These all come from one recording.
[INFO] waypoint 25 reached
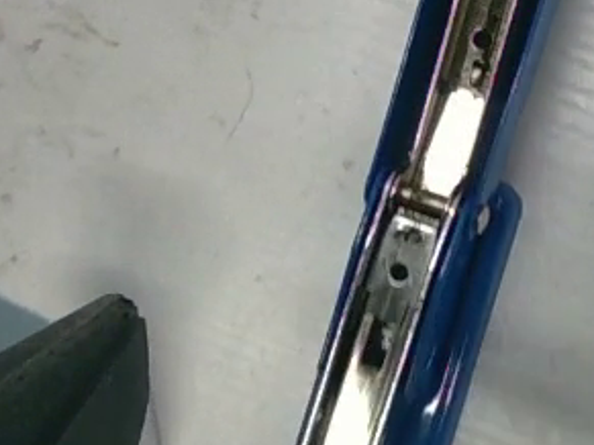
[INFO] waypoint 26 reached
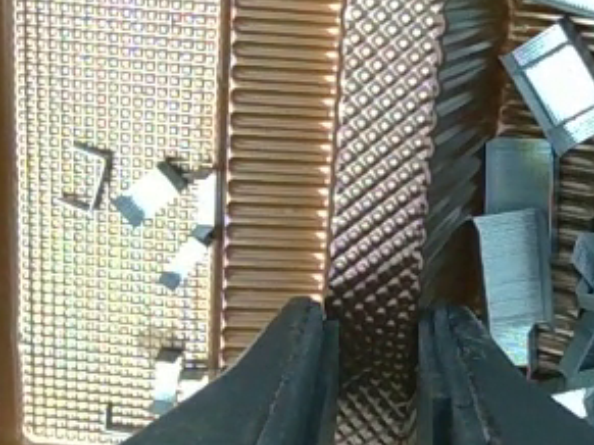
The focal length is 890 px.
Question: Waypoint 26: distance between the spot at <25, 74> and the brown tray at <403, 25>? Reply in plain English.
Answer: Approximately 9.3 centimetres.

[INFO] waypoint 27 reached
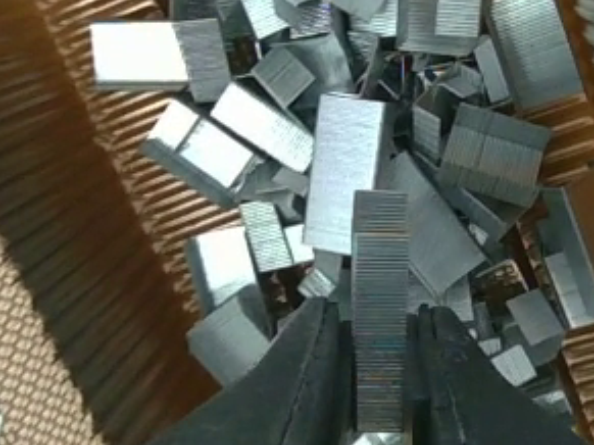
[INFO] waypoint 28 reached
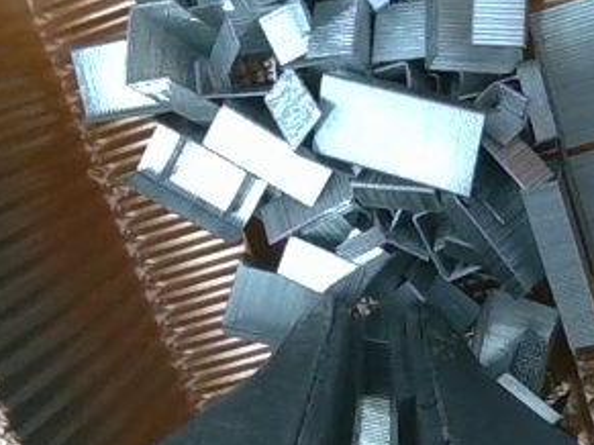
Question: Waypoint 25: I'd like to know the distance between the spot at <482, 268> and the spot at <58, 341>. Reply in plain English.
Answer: It comes to 9.9 centimetres.

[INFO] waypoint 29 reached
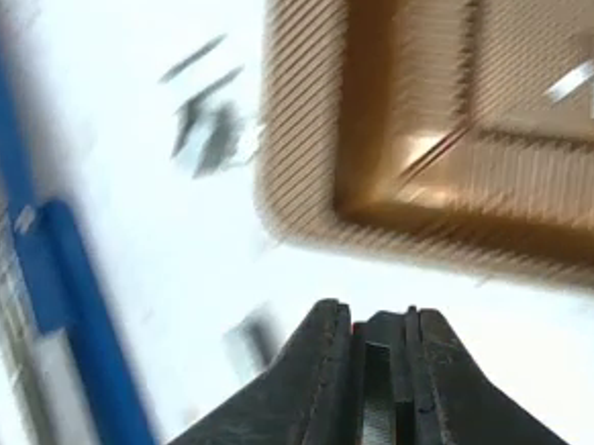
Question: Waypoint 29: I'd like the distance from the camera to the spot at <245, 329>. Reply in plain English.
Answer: 31.3 centimetres or so.

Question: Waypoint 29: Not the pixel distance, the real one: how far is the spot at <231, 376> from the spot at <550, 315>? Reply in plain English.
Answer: That's roughly 11.6 centimetres.

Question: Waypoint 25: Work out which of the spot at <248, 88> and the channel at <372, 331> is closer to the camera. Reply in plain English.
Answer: The channel at <372, 331>.

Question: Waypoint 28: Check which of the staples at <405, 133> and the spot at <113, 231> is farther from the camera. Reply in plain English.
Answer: The farther one is the spot at <113, 231>.

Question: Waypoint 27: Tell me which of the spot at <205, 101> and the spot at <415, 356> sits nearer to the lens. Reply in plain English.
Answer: The closer one is the spot at <415, 356>.

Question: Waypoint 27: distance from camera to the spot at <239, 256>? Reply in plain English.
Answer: The spot at <239, 256> sits about 17.7 centimetres away.

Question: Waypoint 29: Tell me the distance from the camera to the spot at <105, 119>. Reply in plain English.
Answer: Maybe 32.4 centimetres.

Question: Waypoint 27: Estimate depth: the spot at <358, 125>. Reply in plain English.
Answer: 15.2 centimetres, roughly.

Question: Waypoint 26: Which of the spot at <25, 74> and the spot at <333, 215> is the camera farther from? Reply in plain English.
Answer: That's the spot at <25, 74>.

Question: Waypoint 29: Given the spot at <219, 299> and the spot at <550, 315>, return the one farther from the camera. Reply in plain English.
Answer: The spot at <219, 299> sits farther back.

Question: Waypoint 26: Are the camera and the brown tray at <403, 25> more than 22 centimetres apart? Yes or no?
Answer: no

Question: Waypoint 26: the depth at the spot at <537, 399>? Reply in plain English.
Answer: Depth: 9.6 centimetres.

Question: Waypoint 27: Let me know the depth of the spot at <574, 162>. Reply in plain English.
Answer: The spot at <574, 162> sits about 16.1 centimetres away.

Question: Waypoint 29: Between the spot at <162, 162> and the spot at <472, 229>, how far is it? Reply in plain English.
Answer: Around 12.3 centimetres, point to point.

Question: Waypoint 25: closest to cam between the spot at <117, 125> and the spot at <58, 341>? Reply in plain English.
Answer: That's the spot at <58, 341>.

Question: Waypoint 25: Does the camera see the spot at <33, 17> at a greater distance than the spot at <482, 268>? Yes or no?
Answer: yes

